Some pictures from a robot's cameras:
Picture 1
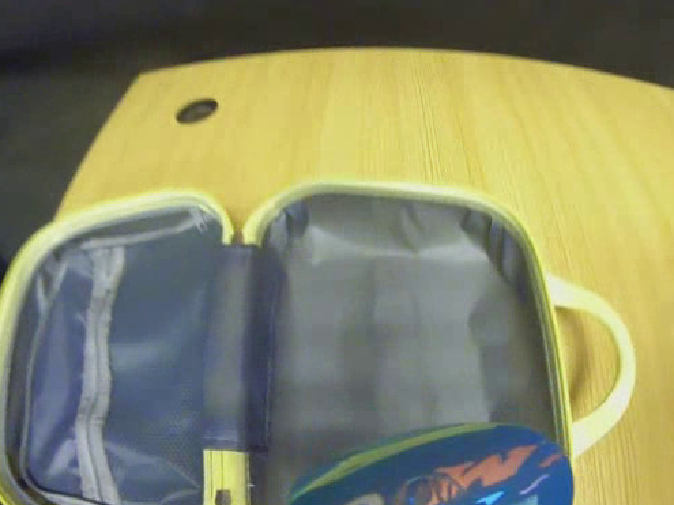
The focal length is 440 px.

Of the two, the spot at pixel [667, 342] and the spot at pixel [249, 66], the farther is the spot at pixel [249, 66].
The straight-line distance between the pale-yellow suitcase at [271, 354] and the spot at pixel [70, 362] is 17 centimetres.
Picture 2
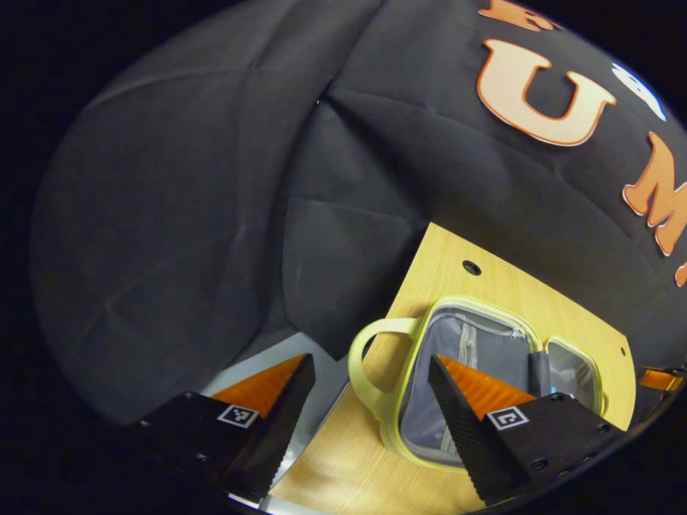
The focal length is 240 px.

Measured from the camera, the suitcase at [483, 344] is 28 centimetres away.
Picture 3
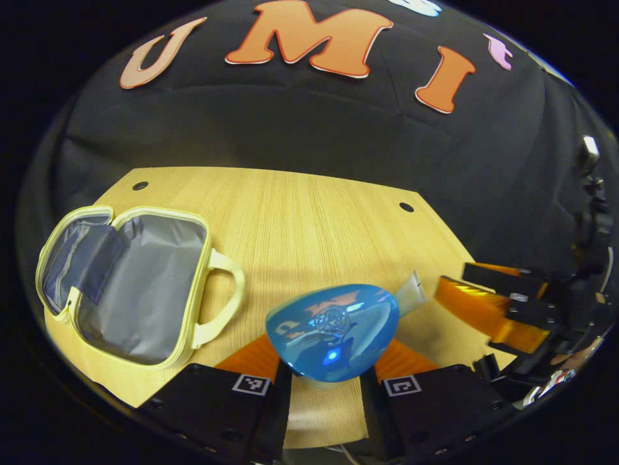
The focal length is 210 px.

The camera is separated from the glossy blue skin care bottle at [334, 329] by 9 centimetres.
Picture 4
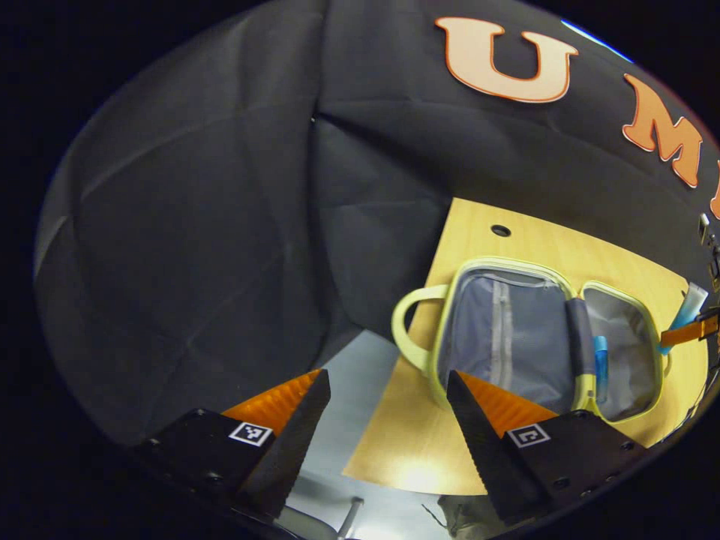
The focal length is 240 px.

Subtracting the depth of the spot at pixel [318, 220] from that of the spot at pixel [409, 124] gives -21 centimetres.
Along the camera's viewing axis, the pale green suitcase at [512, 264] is 37 centimetres out.
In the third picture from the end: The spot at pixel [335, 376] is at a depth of 92 centimetres.
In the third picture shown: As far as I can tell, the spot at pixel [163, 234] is 33 centimetres from the camera.
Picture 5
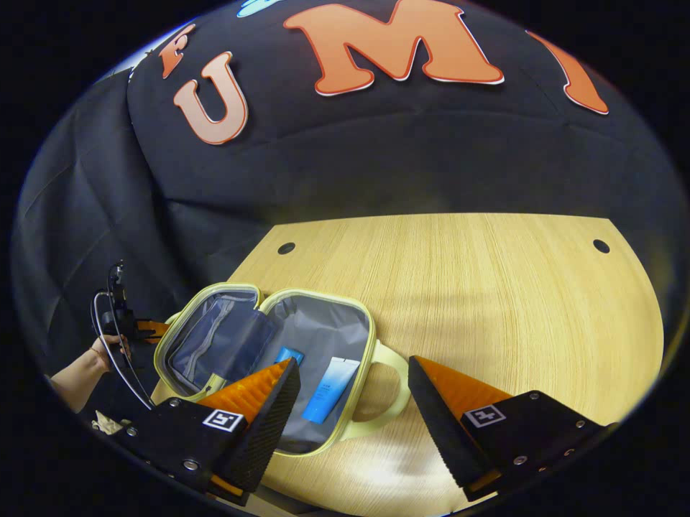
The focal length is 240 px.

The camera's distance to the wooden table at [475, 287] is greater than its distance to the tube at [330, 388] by 11 centimetres.
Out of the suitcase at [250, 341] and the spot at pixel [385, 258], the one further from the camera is the spot at pixel [385, 258].
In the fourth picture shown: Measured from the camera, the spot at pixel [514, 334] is 28 centimetres away.
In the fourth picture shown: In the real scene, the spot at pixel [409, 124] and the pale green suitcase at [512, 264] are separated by 45 centimetres, point to point.
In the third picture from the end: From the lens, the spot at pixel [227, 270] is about 28 centimetres away.
